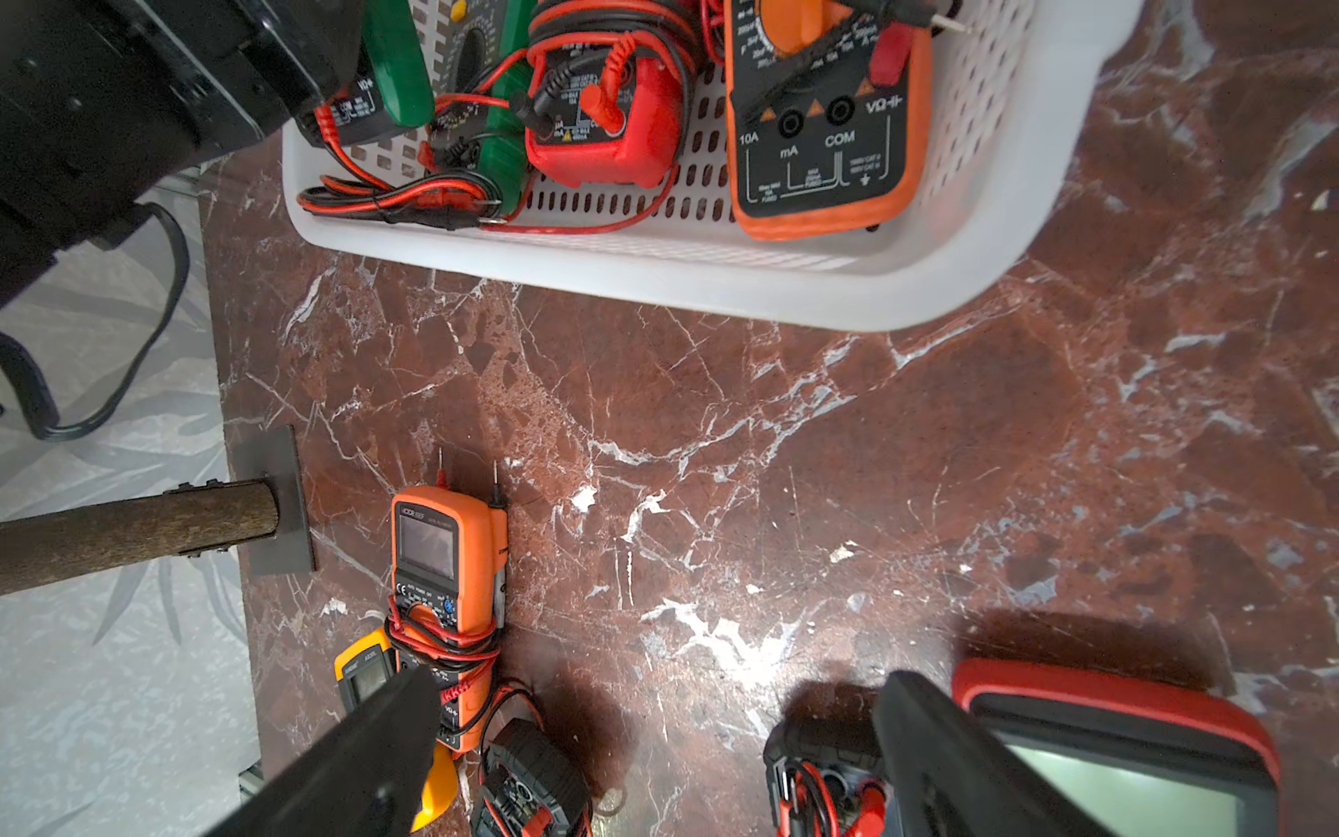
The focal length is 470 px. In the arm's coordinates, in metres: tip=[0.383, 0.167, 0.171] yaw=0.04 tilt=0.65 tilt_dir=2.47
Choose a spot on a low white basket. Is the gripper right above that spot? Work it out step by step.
Low white basket: at (1015, 74)
Spot straight below the gripper: (818, 511)
Gap right in the picture ≈ 0.061 m
Gap up in the picture ≈ 0.128 m
Picture right, in the arm's axes = (cos(yaw), sin(yaw)) = (cos(0.04), sin(0.04)) = (0.999, 0.040)
Picture up, in the arm's axes = (-sin(yaw), cos(yaw)) = (-0.040, 0.999)
Move = gap right × picture right + gap up × picture up = 0.061 × (0.999, 0.040) + 0.128 × (-0.040, 0.999) = (0.056, 0.130) m
New position = tip + move = (0.383, 0.167) + (0.056, 0.130) = (0.439, 0.297) m
Distance to move = √(0.056² + 0.130²) = 0.142 m
Lined up (within 0.02 m)? 0.142 ≥ 0.02, so no
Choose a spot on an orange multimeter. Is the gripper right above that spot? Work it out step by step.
Orange multimeter: at (825, 74)
Spot straight below the gripper: (818, 511)
Gap right in the picture ≈ 0.008 m
Gap up in the picture ≈ 0.171 m
Picture right, in the arm's axes = (cos(yaw), sin(yaw)) = (cos(0.04), sin(0.04)) = (0.999, 0.040)
Picture up, in the arm's axes = (-sin(yaw), cos(yaw)) = (-0.040, 0.999)
Move = gap right × picture right + gap up × picture up = 0.008 × (0.999, 0.040) + 0.171 × (-0.040, 0.999) = (0.001, 0.171) m
New position = tip + move = (0.383, 0.167) + (0.001, 0.171) = (0.384, 0.338) m
Distance to move = √(0.001² + 0.171²) = 0.171 m
Lined up (within 0.02 m)? 0.171 ≥ 0.02, so no
